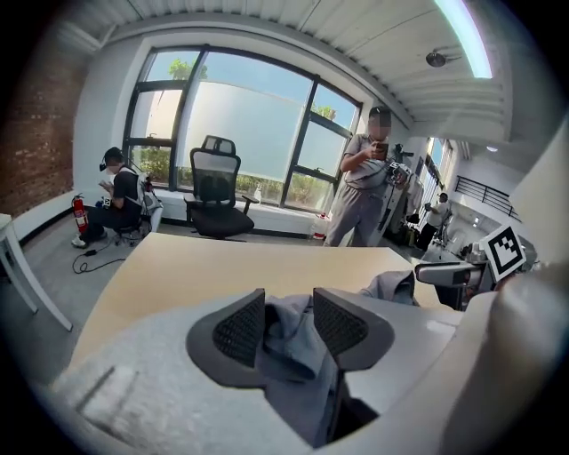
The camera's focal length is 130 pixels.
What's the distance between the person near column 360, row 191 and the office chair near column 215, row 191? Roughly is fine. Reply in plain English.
approx 1.3 metres

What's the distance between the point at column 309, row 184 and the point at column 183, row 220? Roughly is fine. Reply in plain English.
approx 1.9 metres

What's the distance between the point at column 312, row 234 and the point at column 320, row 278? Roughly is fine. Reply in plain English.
approx 1.7 metres

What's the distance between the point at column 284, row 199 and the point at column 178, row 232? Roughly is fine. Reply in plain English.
approx 1.5 metres

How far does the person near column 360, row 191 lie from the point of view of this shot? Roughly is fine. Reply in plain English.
That's 1.0 metres.

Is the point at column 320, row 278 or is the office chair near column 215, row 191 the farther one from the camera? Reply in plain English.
The office chair near column 215, row 191, by depth.

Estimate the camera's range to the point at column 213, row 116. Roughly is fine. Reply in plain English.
Around 1.3 metres.

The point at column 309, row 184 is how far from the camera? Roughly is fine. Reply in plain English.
The camera is 2.1 metres from the point at column 309, row 184.

